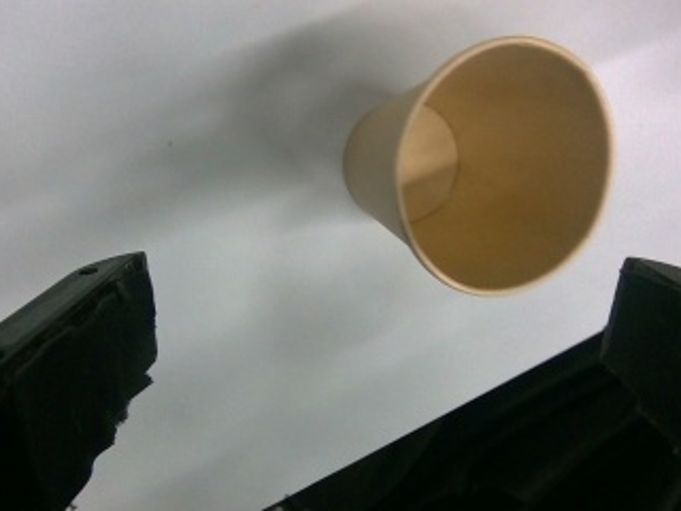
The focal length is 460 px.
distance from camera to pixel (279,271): 0.203 m
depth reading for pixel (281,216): 0.197 m
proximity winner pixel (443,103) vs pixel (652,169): pixel (443,103)
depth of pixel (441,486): 0.258 m
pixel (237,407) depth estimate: 0.212 m
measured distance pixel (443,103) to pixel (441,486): 0.204 m
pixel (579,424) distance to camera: 0.243 m
